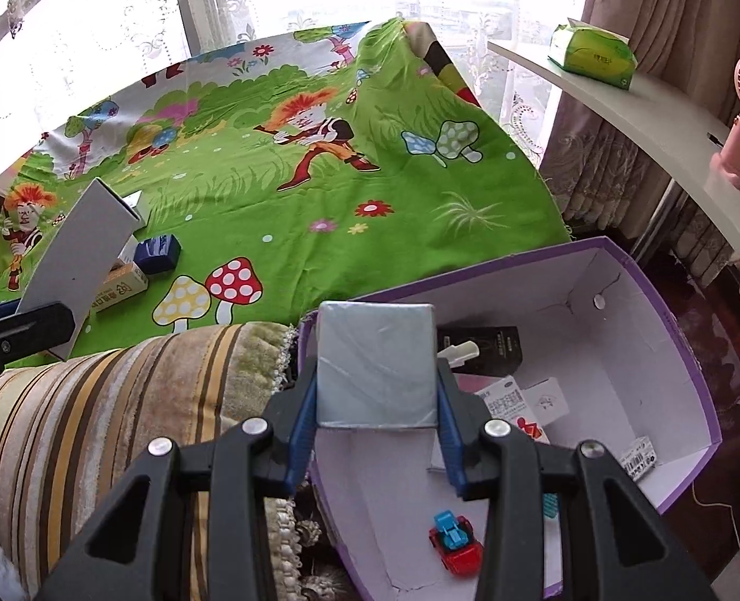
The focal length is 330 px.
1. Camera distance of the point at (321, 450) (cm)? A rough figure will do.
20
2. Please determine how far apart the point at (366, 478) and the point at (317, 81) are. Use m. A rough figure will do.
0.59
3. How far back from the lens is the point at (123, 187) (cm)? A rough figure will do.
42
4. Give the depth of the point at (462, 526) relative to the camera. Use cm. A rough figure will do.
22
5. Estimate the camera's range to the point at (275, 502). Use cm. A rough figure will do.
14
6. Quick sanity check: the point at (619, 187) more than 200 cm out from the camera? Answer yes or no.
no
